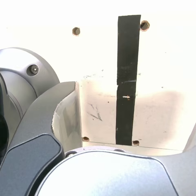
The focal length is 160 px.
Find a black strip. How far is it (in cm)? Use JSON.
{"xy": [127, 78], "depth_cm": 16.8}
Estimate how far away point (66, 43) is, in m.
0.17
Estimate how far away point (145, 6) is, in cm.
13.8
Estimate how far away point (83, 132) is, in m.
0.21
